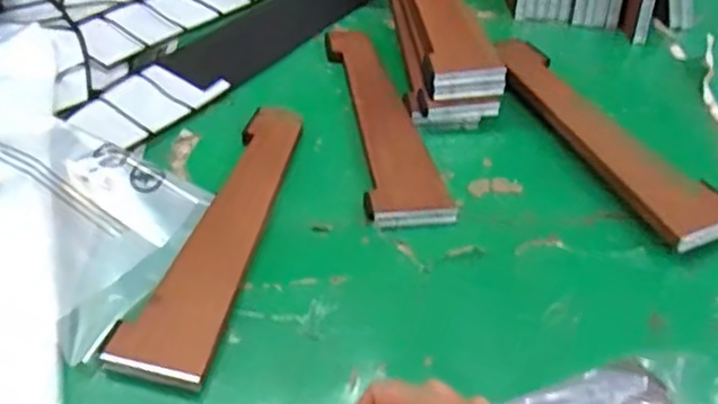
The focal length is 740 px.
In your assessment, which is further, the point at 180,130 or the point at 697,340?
the point at 180,130

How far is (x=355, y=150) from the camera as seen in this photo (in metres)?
0.75

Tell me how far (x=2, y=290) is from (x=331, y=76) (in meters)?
0.42

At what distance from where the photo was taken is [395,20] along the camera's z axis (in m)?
0.89

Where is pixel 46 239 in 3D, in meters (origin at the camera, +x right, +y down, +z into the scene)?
(-0.264, 0.032, 0.630)

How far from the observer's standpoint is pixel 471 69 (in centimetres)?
77.1

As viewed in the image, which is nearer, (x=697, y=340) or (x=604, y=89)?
(x=697, y=340)

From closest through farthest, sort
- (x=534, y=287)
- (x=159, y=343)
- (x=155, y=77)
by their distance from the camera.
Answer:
(x=159, y=343) → (x=534, y=287) → (x=155, y=77)

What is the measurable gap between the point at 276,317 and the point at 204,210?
0.13 metres

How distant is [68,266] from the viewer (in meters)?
0.62

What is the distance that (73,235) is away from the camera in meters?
0.64

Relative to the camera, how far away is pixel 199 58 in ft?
2.85

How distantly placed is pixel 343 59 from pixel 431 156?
183mm

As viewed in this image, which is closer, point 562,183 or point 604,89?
point 562,183

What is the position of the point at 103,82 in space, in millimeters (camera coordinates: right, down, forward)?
(-275, -128, 801)

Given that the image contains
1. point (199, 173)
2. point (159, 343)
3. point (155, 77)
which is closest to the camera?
point (159, 343)

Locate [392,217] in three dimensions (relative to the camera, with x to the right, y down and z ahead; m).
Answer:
(0.030, 0.014, 0.681)

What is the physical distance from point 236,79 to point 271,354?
0.38 metres

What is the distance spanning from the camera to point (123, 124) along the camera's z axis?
758 millimetres

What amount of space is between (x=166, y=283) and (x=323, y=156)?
0.21m

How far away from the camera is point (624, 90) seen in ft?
2.80

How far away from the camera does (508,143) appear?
2.540ft

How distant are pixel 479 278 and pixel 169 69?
0.44m
